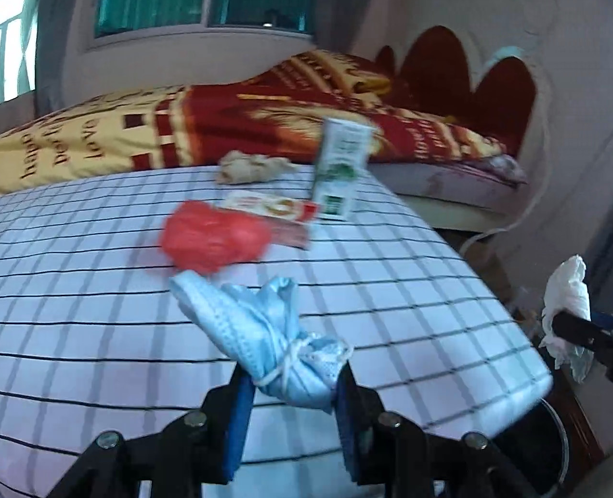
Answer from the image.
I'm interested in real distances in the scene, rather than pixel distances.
(1) How far from pixel <116, 141> is pixel <352, 156>?
Solution: 46 cm.
(2) How far from pixel <219, 396> is pixel <460, 89>?
Solution: 147 cm.
(3) How far from pixel <232, 102> is pixel <332, 330>?
Solution: 59 cm.
(4) Quick sanity check: pixel <219, 396> more than 6.1 cm out from the camera? Answer yes or no.
Solution: Yes.
